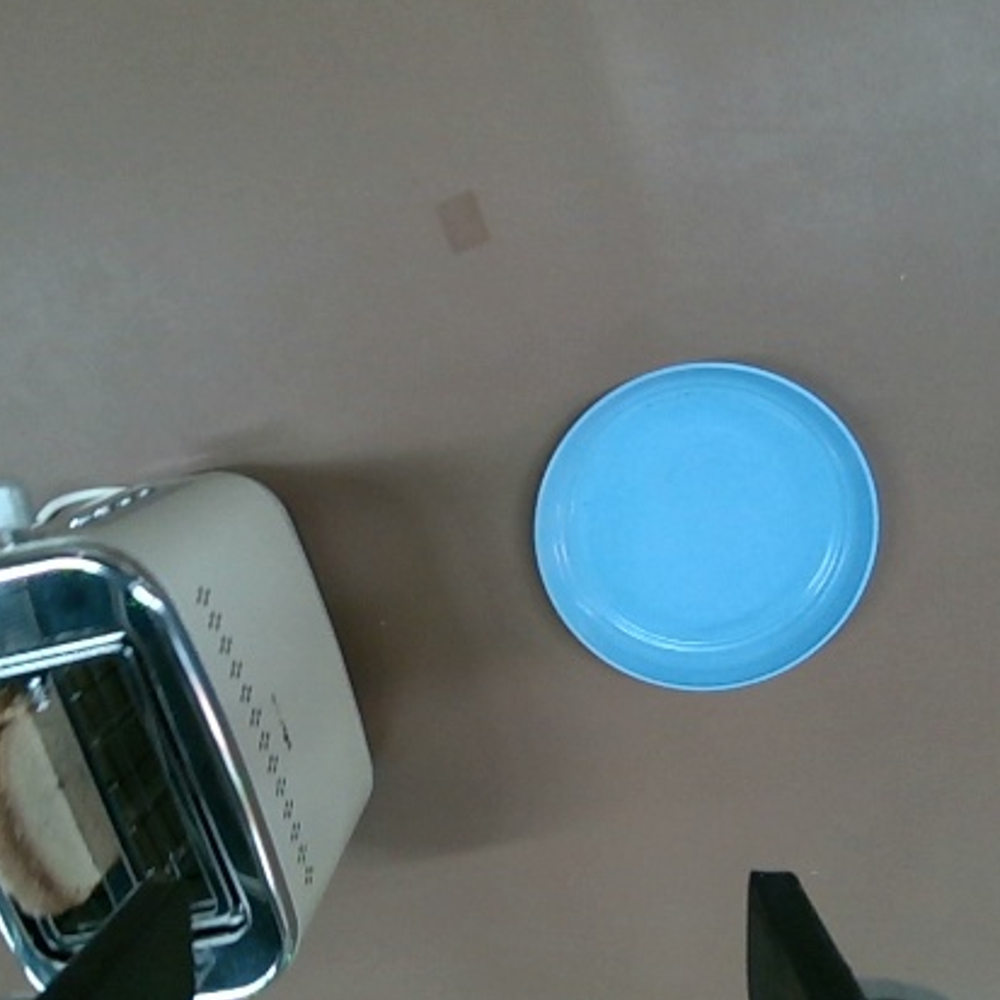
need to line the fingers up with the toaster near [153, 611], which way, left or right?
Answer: left
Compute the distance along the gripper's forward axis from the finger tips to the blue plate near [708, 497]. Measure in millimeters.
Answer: 402 millimeters
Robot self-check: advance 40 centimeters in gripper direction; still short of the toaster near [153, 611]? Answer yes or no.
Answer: no
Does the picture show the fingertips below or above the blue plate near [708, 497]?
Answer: below
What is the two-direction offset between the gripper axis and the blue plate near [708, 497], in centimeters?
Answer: right by 11.2 centimeters; up by 5.1 centimeters
